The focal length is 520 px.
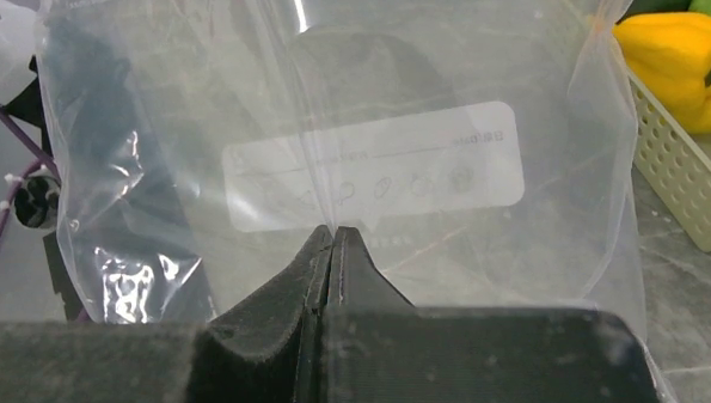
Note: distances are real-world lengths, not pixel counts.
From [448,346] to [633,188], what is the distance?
0.48 meters

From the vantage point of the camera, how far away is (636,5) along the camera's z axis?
1.610 feet

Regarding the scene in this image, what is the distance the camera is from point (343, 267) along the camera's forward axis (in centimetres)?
10.9

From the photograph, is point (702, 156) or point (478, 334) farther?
point (702, 156)

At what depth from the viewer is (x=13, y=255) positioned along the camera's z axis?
0.48 meters

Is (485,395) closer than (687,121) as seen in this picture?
Yes

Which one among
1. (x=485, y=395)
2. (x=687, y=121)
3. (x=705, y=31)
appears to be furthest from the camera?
(x=687, y=121)

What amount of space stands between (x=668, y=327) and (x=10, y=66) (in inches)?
20.75

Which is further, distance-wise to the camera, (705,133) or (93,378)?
(705,133)

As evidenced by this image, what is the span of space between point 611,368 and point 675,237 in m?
0.46

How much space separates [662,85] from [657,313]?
18.1 centimetres

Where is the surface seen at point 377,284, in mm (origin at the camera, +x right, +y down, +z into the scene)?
(4, 16, 100)

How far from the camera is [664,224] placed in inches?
16.91

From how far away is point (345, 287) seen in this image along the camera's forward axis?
97mm

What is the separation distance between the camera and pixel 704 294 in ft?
1.31

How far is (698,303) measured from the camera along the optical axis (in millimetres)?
396

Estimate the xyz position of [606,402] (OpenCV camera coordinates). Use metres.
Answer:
(0.015, 0.012, 0.032)

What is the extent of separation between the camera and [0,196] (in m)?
0.52

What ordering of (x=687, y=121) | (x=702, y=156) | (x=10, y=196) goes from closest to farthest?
(x=702, y=156)
(x=687, y=121)
(x=10, y=196)

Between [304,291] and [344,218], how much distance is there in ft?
0.18

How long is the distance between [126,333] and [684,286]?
461mm

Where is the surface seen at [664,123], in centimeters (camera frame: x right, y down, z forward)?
(23.8, -6.0, 39.2)

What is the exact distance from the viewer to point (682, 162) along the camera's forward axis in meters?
0.39
